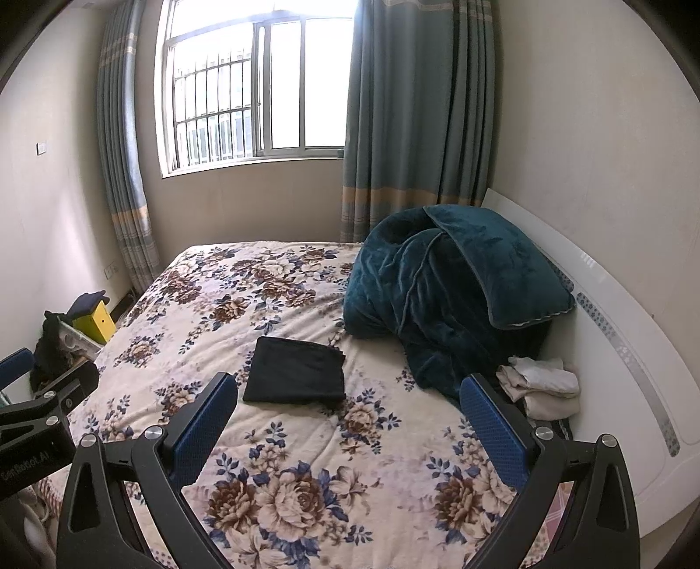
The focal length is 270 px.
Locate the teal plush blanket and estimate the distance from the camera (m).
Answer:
(441,288), 0.988 m

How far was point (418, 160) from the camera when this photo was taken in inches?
58.64

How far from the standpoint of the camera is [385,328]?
103.3 centimetres

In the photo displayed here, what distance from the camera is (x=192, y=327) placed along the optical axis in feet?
3.368

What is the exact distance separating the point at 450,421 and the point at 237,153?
202.3 cm

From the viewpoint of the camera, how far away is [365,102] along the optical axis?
1192mm

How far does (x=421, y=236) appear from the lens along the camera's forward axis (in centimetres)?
110.9

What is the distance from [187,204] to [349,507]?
205.0 cm

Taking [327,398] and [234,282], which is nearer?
[327,398]

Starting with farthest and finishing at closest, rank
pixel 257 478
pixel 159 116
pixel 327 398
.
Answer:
pixel 159 116 > pixel 327 398 > pixel 257 478

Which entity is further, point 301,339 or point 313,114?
point 313,114

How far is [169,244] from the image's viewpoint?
1787 millimetres

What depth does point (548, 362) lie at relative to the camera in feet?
2.693

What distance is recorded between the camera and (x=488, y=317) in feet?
3.047

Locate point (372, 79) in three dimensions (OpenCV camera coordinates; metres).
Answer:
(0.109, -1.209, 1.113)

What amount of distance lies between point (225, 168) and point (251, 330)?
1199 millimetres

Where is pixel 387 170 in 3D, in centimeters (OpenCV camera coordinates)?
(21.7, -77.8, 150.1)

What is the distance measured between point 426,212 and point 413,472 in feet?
3.574
